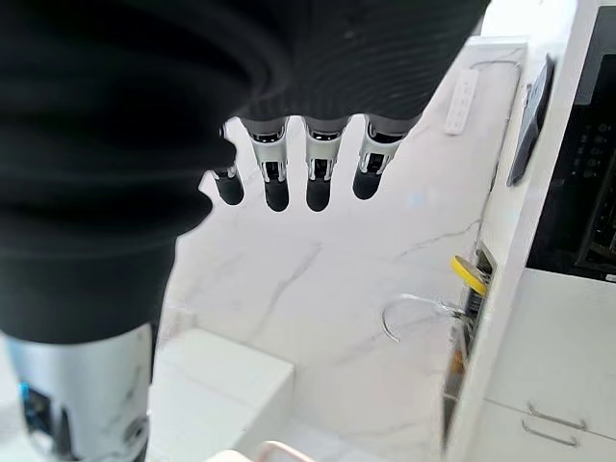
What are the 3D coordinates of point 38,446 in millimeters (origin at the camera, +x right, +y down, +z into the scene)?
(-61, 48, 73)

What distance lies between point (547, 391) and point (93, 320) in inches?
44.84

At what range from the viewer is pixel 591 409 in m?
0.799

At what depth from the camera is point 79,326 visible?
2.52 inches

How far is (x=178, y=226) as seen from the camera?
71 mm

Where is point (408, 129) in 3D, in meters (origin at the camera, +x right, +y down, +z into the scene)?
(0.041, -0.042, 0.106)

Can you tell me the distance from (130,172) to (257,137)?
0.089m

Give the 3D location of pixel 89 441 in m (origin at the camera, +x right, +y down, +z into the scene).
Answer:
(-0.047, 0.045, 0.071)

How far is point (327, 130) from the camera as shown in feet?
0.408

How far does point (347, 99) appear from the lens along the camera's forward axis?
8.3 centimetres

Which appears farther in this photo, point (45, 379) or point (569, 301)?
point (569, 301)

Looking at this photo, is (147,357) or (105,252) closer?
(105,252)

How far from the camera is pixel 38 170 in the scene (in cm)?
5.0

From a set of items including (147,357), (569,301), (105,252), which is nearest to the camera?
(105,252)

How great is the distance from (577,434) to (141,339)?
122.6 centimetres

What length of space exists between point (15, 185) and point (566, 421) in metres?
1.227

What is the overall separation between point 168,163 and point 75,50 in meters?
0.021

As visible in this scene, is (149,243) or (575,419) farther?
(575,419)

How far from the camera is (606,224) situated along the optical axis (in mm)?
673

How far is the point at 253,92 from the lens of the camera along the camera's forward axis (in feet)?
0.230

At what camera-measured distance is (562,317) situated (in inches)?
30.46

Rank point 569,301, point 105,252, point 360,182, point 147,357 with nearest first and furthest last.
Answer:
point 105,252
point 147,357
point 360,182
point 569,301
